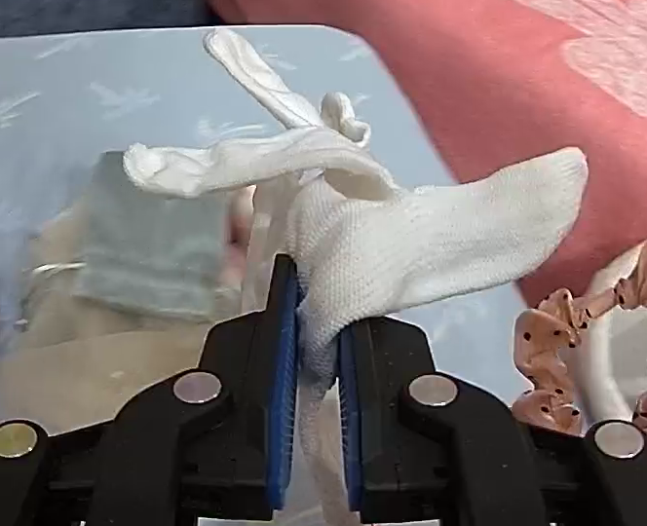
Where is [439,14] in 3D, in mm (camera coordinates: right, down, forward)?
(104, -215, 484)

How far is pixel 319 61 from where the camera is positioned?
1.555ft

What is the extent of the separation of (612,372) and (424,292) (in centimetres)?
27.9

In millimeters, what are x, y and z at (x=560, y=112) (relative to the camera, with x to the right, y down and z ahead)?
(193, -115, 448)

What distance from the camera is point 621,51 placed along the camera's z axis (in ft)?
1.606

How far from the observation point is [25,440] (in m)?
0.070

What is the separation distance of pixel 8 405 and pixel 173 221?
126 millimetres

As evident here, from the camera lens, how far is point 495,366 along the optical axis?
1.098 feet

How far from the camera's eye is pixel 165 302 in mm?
274

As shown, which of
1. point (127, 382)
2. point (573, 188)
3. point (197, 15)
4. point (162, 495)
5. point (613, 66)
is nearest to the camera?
point (162, 495)

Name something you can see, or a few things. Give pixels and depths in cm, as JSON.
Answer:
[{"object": "grey-green pouch", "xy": [154, 253], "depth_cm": 28.1}, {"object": "white sock", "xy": [437, 234], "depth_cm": 11.6}]

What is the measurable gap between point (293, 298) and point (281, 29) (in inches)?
17.32

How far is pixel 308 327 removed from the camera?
10.8 cm

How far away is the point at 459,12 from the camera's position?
48.1cm

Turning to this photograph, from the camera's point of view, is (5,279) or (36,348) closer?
(36,348)

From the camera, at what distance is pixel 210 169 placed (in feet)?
0.463

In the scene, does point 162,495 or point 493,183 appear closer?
point 162,495

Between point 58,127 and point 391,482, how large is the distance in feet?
1.244
